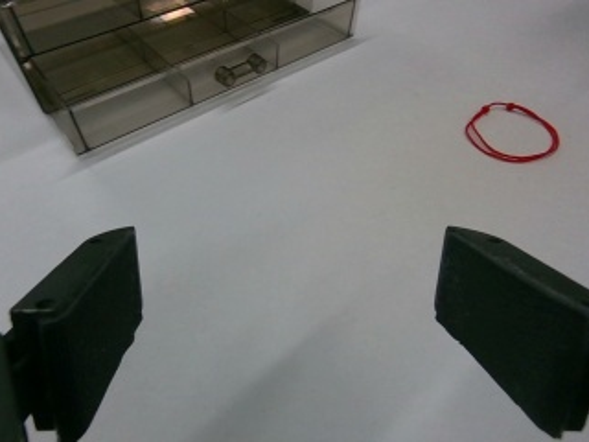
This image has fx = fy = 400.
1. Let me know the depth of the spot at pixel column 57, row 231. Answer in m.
0.189 m.
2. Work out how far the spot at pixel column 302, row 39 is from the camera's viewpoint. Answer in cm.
28.3 cm.
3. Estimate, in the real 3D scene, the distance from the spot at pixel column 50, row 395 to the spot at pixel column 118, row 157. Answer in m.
0.188 m.
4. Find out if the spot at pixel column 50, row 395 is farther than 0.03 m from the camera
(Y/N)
Y.
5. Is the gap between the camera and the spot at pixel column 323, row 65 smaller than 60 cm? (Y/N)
Y.
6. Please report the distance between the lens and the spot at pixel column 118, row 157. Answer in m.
0.224 m.
